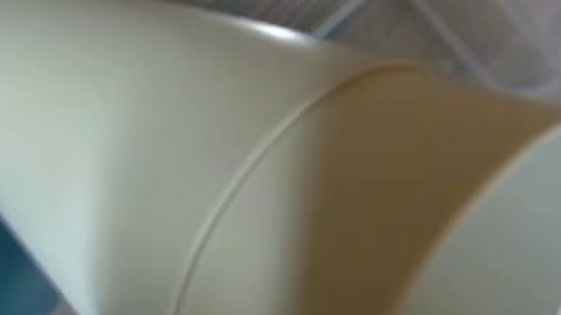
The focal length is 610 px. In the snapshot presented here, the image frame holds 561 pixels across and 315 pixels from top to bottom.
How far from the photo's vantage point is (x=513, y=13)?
23.4 cm

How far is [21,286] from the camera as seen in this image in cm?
18.7

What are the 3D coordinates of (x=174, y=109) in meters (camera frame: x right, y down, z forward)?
(-0.018, -0.008, 0.101)

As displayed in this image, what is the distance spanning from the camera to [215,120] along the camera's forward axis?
0.309ft

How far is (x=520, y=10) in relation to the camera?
233 millimetres

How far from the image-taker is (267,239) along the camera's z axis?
0.080 metres

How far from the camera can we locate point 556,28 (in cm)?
23.4

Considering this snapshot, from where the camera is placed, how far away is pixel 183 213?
0.290 feet

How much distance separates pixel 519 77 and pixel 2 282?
197 millimetres

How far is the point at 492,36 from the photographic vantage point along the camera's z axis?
23.7 centimetres

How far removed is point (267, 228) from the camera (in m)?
0.081

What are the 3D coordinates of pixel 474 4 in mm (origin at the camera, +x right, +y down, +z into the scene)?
(68, -55, 234)

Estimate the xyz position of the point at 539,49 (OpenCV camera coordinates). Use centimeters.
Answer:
(9.2, -3.9, 23.7)
